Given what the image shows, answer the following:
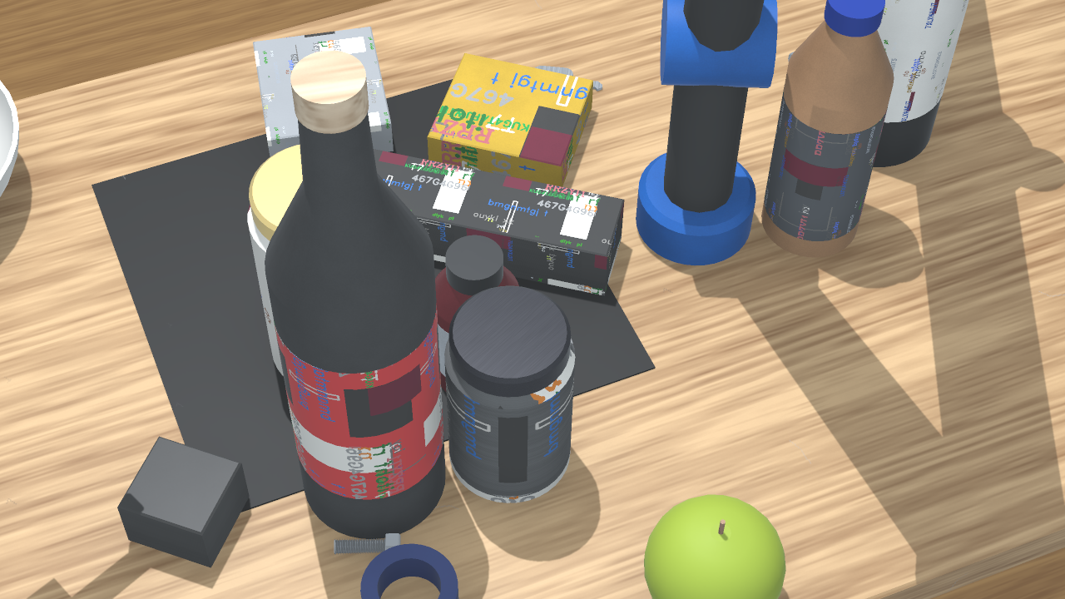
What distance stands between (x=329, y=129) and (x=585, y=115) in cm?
40.4

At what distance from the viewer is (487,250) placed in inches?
35.35

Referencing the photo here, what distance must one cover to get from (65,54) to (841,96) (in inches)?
65.14

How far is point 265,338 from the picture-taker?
984mm

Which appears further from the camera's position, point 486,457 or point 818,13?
point 818,13

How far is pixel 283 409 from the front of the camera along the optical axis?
954 millimetres

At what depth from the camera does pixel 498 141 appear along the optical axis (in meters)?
1.044

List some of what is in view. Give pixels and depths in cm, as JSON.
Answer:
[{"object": "bottle", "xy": [828, 131], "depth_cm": 94.2}, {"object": "block", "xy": [184, 502], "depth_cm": 87.7}]

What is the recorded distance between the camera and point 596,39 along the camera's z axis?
3.728ft

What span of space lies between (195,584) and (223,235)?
0.232 metres

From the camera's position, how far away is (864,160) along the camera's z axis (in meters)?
0.967

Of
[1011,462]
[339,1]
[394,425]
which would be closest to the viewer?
[394,425]

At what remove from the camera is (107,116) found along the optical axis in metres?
1.090

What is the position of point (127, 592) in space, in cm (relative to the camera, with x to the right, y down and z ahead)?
(-20.7, 15.0, 88.6)

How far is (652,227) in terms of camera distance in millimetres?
1008

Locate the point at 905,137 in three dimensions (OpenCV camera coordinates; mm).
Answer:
(226, -98, 1053)

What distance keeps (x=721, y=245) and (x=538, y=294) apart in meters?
0.182

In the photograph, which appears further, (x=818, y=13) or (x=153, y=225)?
(x=818, y=13)
